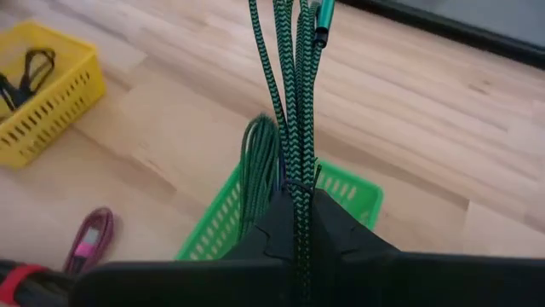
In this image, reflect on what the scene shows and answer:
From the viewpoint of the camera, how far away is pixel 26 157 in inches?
10.96

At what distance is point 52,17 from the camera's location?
1.357ft

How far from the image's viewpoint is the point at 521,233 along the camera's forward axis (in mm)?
260

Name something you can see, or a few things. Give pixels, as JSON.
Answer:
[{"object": "green braided cable", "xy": [295, 94]}]

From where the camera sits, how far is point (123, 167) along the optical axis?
0.288m

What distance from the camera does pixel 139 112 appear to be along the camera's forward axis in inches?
12.76

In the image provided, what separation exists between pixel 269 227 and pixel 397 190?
245 millimetres

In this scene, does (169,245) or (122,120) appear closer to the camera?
(169,245)

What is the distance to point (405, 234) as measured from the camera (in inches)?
10.15

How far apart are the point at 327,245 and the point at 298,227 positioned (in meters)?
0.025

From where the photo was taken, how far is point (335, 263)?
6.4 cm

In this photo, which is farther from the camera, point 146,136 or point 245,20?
point 245,20

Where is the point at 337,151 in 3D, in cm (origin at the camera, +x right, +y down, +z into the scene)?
(7.3, -0.4, 30.2)

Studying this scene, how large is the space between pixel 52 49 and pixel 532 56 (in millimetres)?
619

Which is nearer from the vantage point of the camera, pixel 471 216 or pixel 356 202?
pixel 356 202

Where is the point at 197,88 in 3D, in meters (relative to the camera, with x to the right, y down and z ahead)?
(-0.090, -0.083, 0.345)

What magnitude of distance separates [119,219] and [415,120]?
33.6cm

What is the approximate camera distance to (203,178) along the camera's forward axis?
0.929ft
